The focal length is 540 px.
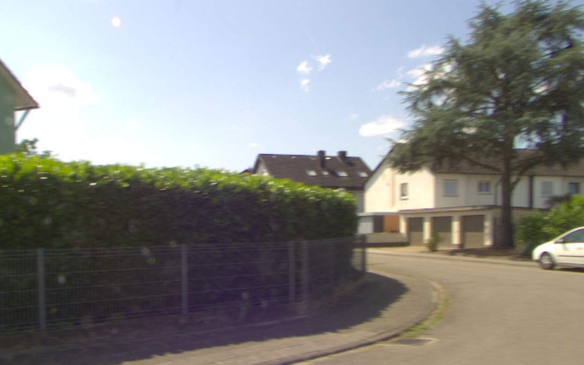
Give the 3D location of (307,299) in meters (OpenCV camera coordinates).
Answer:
(0.26, 2.04, 9.66)

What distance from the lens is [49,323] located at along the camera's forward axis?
697cm

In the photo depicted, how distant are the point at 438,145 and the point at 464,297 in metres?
17.8

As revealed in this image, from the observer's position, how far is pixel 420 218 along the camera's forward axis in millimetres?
41538

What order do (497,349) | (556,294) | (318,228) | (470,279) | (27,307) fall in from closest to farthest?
(27,307), (497,349), (318,228), (556,294), (470,279)

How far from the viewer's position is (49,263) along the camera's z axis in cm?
689

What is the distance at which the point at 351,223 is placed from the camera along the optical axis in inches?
559

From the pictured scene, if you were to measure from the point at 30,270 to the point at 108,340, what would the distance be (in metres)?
1.40

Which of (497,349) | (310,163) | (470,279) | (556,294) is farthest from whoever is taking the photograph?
(310,163)

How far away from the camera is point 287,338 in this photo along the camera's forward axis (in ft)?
24.9

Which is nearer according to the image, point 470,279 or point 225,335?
point 225,335

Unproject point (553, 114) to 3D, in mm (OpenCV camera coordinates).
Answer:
(13040, -3156, 29564)

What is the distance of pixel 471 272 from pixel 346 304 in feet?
30.3

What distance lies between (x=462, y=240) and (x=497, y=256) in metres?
9.66

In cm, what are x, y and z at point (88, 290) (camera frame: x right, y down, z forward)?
(-287, 144, 720)

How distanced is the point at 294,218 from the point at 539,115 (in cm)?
1969

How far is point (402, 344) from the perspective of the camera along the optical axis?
789 centimetres

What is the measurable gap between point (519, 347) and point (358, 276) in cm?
732

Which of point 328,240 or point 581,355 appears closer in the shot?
point 581,355

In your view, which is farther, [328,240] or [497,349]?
[328,240]

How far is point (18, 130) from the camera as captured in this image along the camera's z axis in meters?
19.9

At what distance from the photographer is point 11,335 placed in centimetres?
642

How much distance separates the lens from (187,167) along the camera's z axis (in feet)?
30.7
